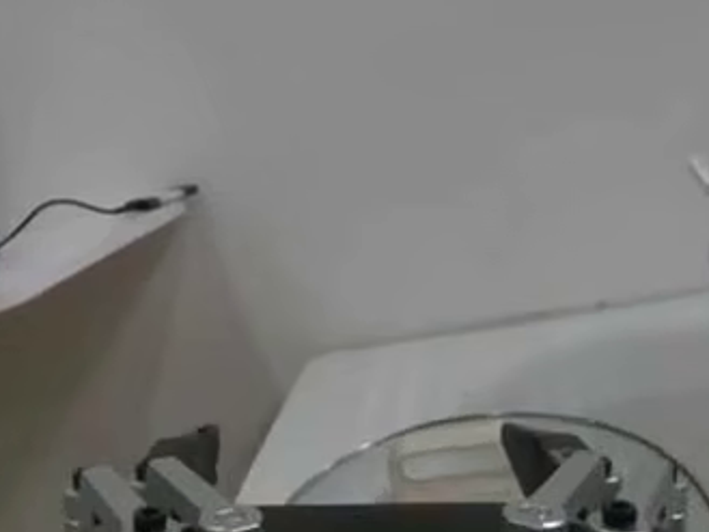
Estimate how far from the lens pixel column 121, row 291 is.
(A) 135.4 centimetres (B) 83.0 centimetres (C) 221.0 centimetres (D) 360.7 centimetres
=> B
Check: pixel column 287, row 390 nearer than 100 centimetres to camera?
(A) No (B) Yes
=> B
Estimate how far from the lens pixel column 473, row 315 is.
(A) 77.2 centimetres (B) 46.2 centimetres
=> A
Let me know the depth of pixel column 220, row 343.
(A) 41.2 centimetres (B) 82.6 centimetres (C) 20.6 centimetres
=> B
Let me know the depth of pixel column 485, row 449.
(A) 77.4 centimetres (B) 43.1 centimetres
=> B
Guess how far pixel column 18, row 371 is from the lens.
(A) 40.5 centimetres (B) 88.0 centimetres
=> B
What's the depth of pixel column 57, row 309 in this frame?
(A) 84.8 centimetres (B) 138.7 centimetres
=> A
